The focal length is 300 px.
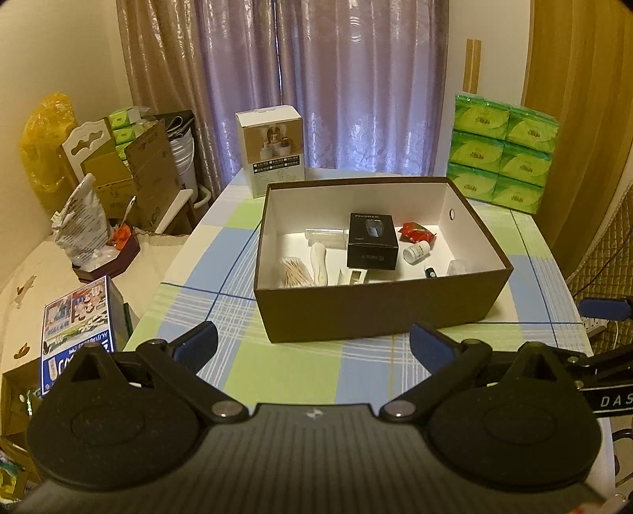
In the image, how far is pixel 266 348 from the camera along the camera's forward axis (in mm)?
402

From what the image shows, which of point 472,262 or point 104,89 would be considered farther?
point 104,89

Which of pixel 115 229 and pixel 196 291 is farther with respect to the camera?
pixel 115 229

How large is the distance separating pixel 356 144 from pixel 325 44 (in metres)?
0.586

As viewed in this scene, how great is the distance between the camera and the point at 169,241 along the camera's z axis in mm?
1023

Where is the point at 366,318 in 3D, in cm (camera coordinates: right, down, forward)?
(6.8, 8.5, 37.3)

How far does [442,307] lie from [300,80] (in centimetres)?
140.4

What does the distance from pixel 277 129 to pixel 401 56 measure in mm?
1018

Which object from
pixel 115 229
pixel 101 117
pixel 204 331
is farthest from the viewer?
pixel 101 117

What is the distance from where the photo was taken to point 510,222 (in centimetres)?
58.9

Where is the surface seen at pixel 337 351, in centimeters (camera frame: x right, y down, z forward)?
(3.3, 13.9, 39.6)

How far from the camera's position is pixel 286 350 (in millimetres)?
400

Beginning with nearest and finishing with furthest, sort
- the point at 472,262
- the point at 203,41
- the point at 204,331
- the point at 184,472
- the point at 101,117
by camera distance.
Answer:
the point at 184,472, the point at 204,331, the point at 472,262, the point at 203,41, the point at 101,117

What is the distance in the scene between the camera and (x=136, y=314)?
778 mm

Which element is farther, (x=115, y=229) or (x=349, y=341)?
(x=115, y=229)

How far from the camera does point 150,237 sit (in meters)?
1.054

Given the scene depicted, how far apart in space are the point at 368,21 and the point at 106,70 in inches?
62.39

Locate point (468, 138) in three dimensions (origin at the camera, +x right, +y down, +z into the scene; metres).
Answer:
(0.356, -0.262, 0.578)

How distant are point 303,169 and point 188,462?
68.3 centimetres

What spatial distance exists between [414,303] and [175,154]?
1449mm

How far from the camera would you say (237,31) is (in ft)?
3.840

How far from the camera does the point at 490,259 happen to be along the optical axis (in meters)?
0.389

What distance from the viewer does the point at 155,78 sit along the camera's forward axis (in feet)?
4.605
